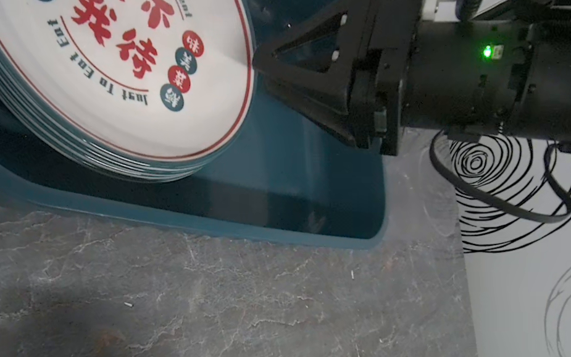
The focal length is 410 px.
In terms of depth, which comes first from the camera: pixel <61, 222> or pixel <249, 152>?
pixel <61, 222>
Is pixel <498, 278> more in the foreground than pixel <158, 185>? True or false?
false
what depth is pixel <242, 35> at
33.5 centimetres
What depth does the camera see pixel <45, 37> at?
22.4 centimetres
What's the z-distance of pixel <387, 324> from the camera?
49.3 centimetres
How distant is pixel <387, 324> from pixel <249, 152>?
26.5 centimetres
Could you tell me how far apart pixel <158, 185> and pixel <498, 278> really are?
65.2 centimetres
